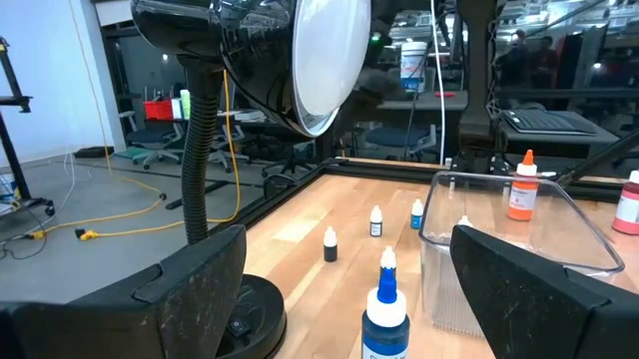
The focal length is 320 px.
**Question:** is the point at (54, 160) behind the point at (610, 339) depth-wise
Write 1 for yes and 0 for no.
**Answer:** 1

**Question:** Tell me how far into the scene the point at (417, 112) sits, measured from the camera. I need it in inches. Leave out the unit.
**Answer:** 34.5

**Question:** What depth does the camera see the point at (558, 47) at in inches? Leave out the unit.
**Answer:** 98.8

**Question:** Quick one: depth of the point at (23, 290) in inches? Leave out the unit.
**Answer:** 49.3

**Question:** How distant is the point at (288, 201) from the point at (417, 112) in inches? Leave out the unit.
**Answer:** 18.1

